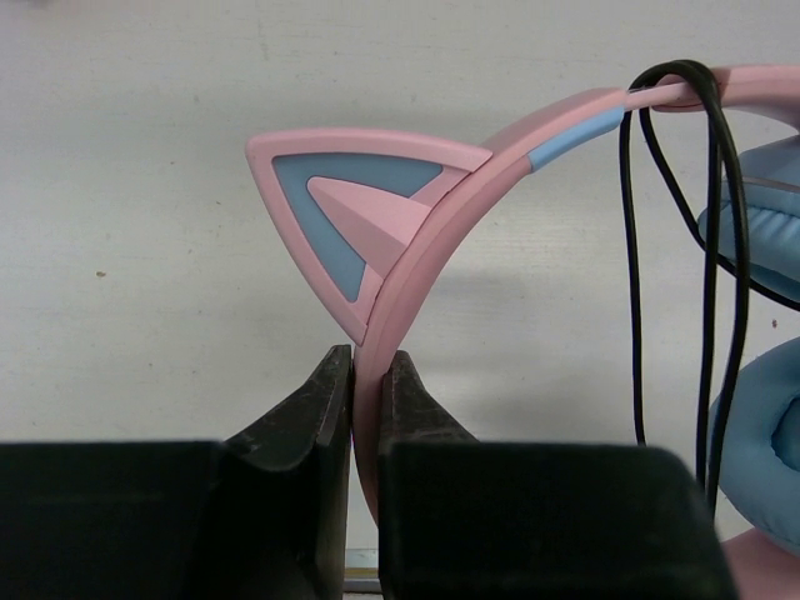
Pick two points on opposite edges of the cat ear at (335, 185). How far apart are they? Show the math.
Actual size ≈ 3.9 cm
Opposite edges: (262, 135), (412, 239)
Size in the image = √((412 − 262)² + (239 − 135)²) = 183 px
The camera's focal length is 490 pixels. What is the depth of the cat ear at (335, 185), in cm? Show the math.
Distance from the camera = focal length × actual size / size in the image = 490 × 3.9 / 183 = 10.4 cm
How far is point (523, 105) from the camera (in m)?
0.378
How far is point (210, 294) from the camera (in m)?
0.375
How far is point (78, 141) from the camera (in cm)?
37.4
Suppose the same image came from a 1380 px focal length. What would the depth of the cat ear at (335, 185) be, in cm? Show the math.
Distance from the camera = focal length × actual size / size in the image = 1380 × 3.9 / 183 = 29.4 cm
